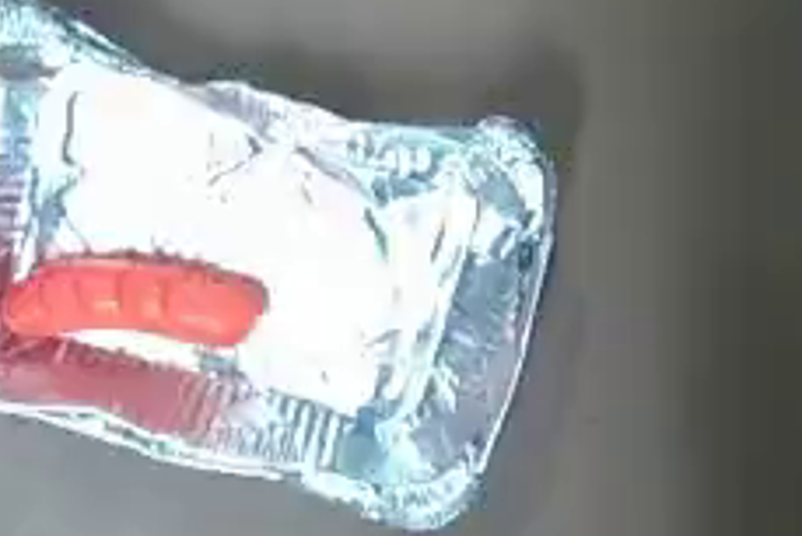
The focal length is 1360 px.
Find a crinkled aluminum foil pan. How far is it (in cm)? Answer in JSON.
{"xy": [355, 383], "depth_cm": 53.7}
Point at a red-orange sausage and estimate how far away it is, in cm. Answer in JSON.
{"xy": [127, 299], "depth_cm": 53.1}
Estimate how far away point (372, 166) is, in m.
0.494
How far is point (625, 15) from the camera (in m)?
0.516
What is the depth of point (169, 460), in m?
0.566
